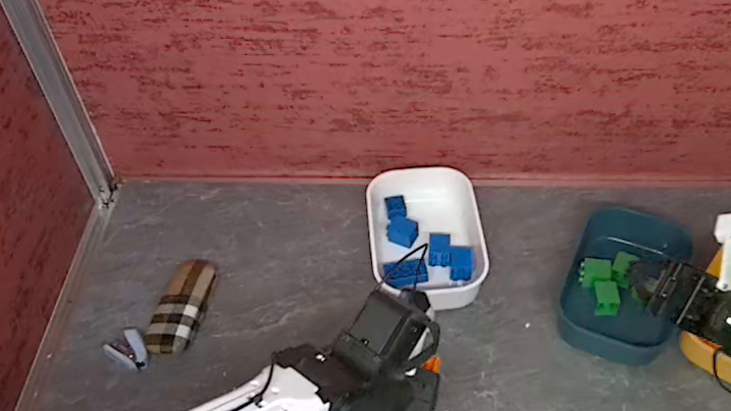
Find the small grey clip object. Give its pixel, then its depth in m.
(129, 353), 1.009 m
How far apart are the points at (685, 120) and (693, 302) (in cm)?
48.2
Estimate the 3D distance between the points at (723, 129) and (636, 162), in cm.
14.3
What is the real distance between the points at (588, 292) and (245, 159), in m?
0.603
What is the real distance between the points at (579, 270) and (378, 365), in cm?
51.1
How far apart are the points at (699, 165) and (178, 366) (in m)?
0.883
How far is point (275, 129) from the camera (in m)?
1.184
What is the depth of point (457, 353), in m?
1.037
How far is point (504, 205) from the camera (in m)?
1.215
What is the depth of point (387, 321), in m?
0.688
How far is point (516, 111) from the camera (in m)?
1.153
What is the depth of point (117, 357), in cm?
100.9
